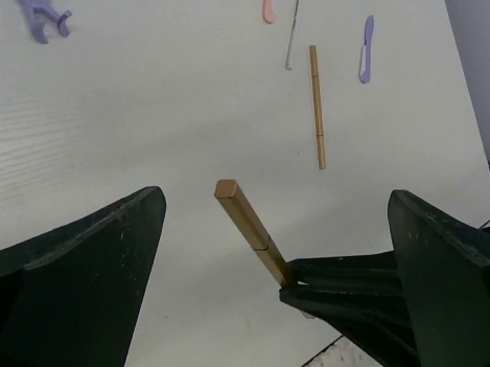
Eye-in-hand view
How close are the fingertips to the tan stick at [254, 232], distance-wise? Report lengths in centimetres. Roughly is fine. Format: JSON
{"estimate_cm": 2}

